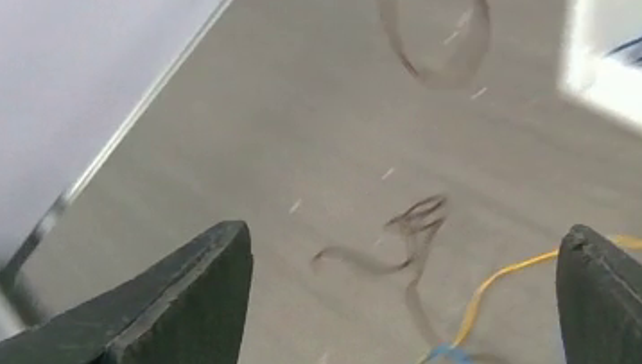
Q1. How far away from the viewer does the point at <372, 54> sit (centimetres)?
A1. It's about 53.6 cm away.

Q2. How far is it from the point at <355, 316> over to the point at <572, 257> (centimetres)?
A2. About 31.5 cm, straight-line.

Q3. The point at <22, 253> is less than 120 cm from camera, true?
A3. yes

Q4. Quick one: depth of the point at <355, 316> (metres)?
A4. About 0.437 m from the camera.

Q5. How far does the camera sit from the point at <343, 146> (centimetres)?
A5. Approximately 50.9 cm.

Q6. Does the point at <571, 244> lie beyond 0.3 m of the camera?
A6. no

